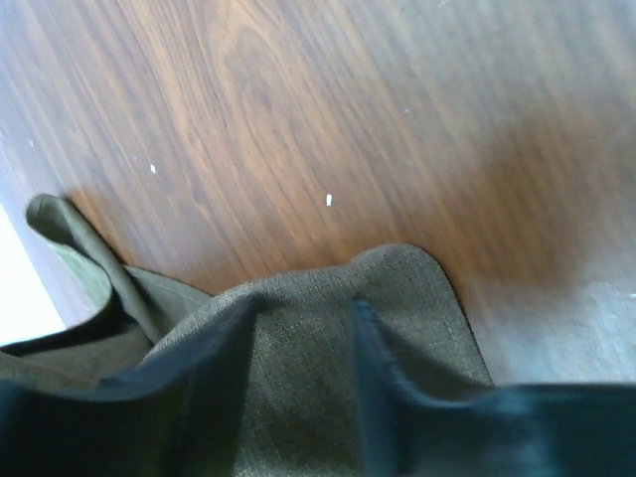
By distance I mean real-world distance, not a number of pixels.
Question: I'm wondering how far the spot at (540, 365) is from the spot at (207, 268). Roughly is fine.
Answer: About 19 centimeters.

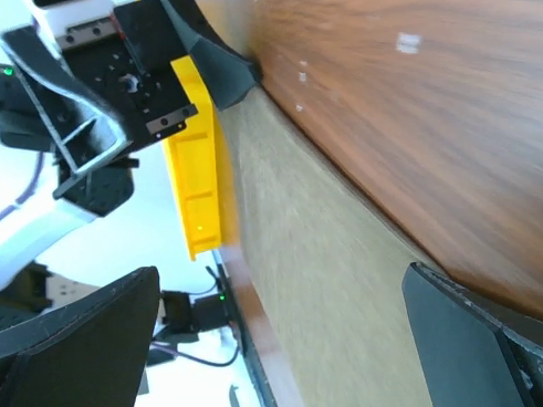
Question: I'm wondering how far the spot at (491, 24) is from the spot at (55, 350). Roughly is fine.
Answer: About 11 centimeters.

